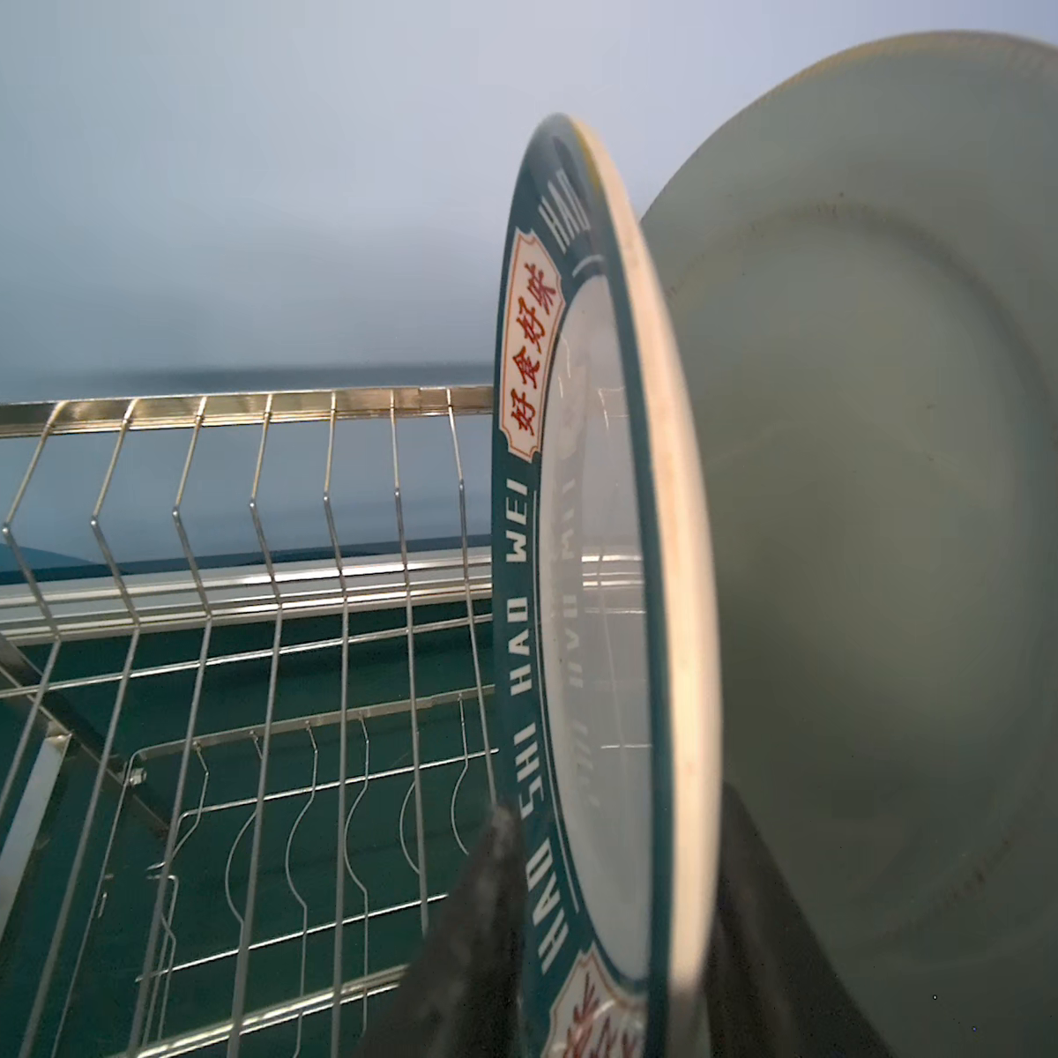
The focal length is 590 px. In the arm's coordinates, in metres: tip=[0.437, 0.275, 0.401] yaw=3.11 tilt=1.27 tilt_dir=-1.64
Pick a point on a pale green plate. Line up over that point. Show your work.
Pale green plate: pixel (983, 548)
Spot straight below the gripper: (595, 834)
Error right in the image ≈ 0.060 m
Error up in the image ≈ 0.032 m
Image right, in the arm's axes = (cos(yaw), sin(yaw)) = (cos(3.11), sin(3.11)) = (-1.000, 0.032)
Image up, in the arm's axes = (-sin(yaw), cos(yaw)) = (-0.032, -1.000)
Move = error right × image right + error up × image up = 0.060 × (-1.000, 0.032) + 0.032 × (-0.032, -1.000) = (-0.061, -0.030) m
Goal = tip + move = (0.437, 0.275) + (-0.061, -0.030) = (0.376, 0.245) m
Length of the move = √((-0.061)² + (-0.030)²) = 0.068 m
Lined up before the move (within 0.02 m)? 0.068 ≥ 0.02, so no
